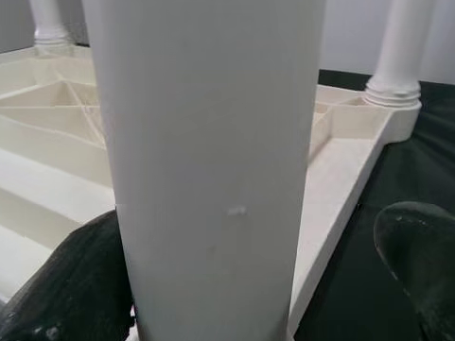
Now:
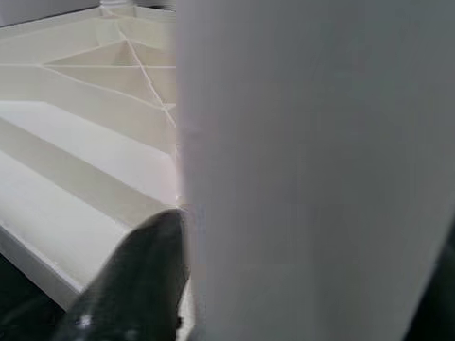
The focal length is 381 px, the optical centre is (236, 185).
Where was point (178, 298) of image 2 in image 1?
on the gripper
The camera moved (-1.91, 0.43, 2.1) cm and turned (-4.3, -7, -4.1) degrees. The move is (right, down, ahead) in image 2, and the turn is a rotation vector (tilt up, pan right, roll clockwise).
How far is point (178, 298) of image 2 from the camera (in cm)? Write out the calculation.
Same point in image 1: it moves with the camera, so can't triangulate
Depth ~ 6.6 cm
